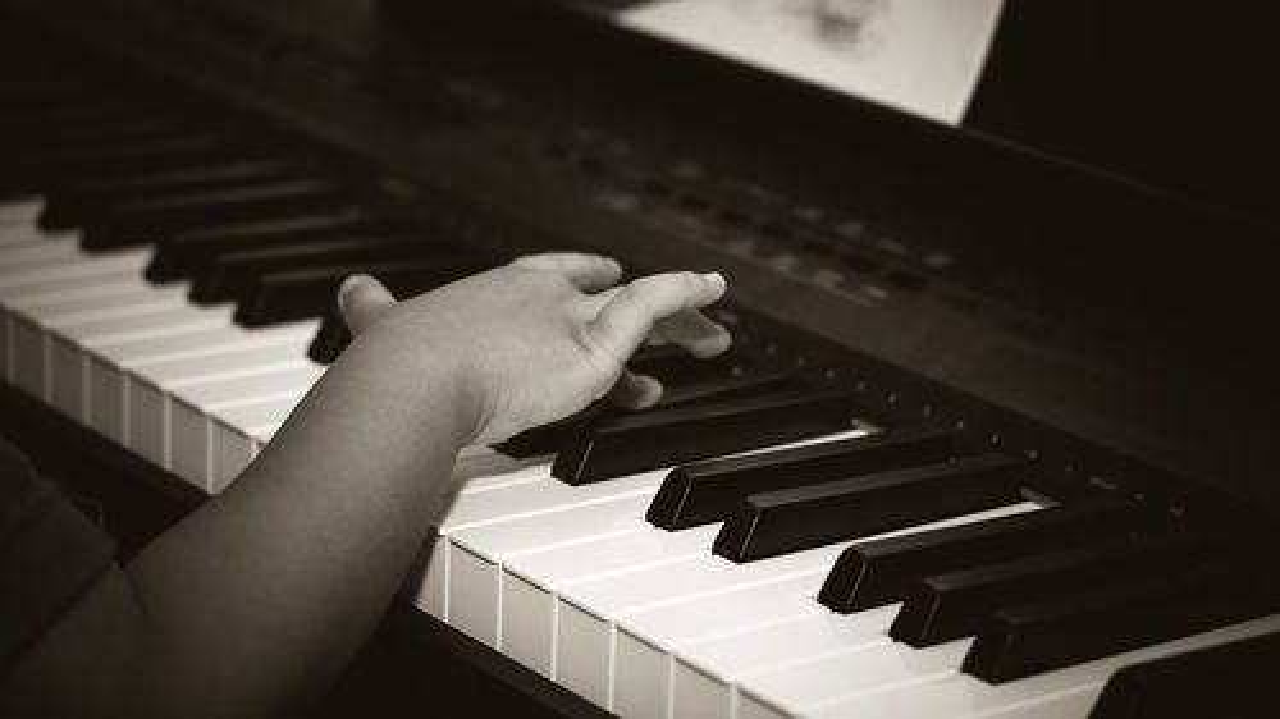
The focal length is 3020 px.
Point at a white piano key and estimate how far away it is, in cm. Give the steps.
Location: (674, 594)
Edges: (556, 646), (1032, 502)
Size in pixels = sqrt((1032 - 556)^2 + (646 - 502)^2) = 497 px
True size ≈ 12.2 cm
Depth = focal length * true size / size in pixels = 3020 * 12.2 / 497 = 74.1 cm
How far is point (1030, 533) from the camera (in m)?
0.77
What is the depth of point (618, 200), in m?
0.97
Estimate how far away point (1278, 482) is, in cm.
77.5
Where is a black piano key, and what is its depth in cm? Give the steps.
Location: (963, 551)
Edges: (817, 594), (1130, 507)
Size in pixels = sqrt((1130 - 817)^2 + (594 - 507)^2) = 325 px
True size ≈ 8.2 cm
Depth = focal length * true size / size in pixels = 3020 * 8.2 / 325 = 76.2 cm
